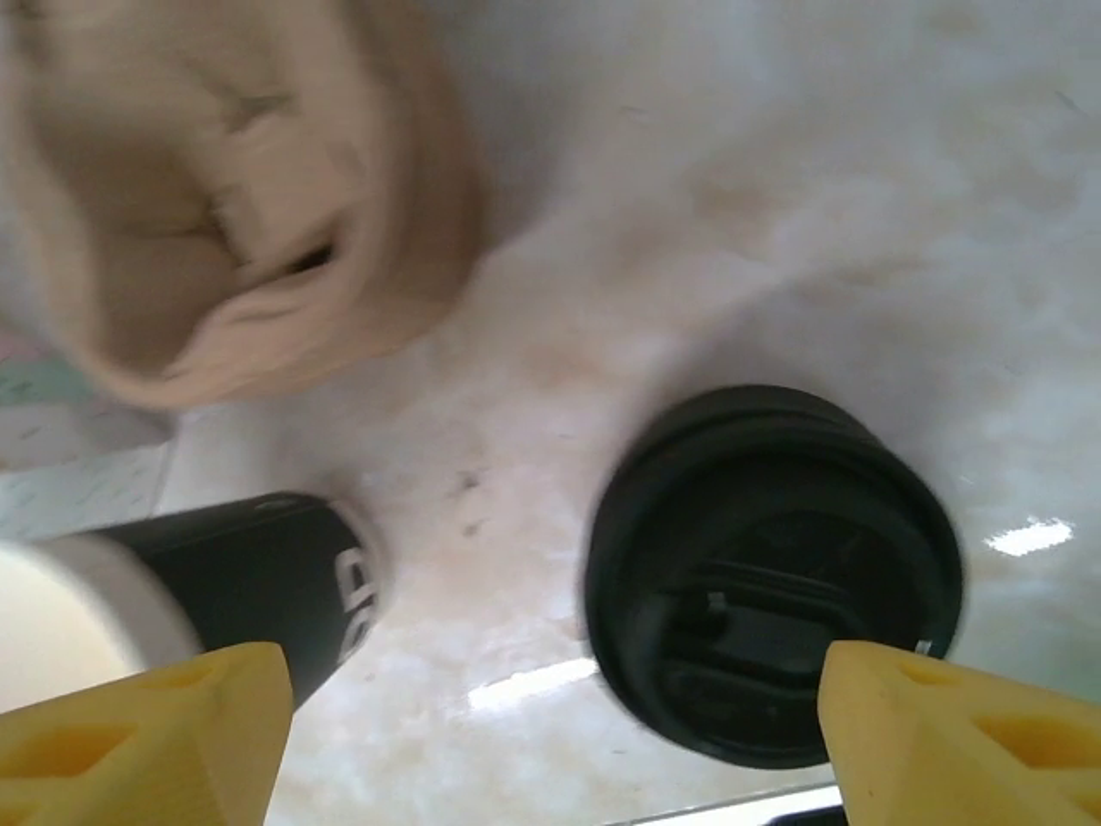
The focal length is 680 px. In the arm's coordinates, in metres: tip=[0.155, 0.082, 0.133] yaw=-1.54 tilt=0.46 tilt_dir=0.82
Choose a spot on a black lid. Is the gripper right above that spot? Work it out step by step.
Black lid: pixel (762, 534)
Where the gripper would land: (645, 544)
Offset right in the image ~ 0.025 m
Offset up in the image ~ 0.004 m
Image right, in the arm's axes = (cos(yaw), sin(yaw)) = (cos(-1.54), sin(-1.54)) = (0.031, -1.000)
Image up, in the arm's axes = (-sin(yaw), cos(yaw)) = (1.000, 0.031)
Move = offset right * image right + offset up * image up = 0.025 * (0.031, -1.000) + 0.004 * (1.000, 0.031) = (0.005, -0.025) m
Target = tip + move = (0.155, 0.082) + (0.005, -0.025) = (0.160, 0.057) m
Length of the move = sqrt(0.005**2 + (-0.025)**2) = 0.025 m
Lined up (within 0.02 m)? 0.025 >= 0.02, so no
